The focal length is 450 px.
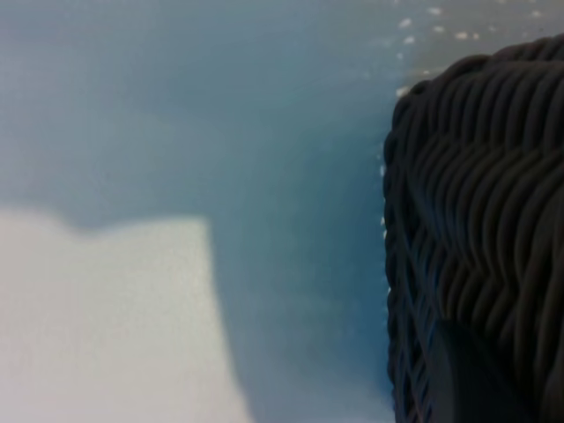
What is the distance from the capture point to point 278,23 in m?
0.149

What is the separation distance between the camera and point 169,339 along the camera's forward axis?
6.52 inches

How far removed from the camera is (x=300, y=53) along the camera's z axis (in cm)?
15.2

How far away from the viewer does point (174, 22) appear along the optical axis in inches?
5.75

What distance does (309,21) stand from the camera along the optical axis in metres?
0.150

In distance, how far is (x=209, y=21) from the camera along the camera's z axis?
0.482 ft

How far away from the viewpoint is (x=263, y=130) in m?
0.156

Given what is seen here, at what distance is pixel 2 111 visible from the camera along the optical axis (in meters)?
0.145

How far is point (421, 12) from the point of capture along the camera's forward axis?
15.5 cm
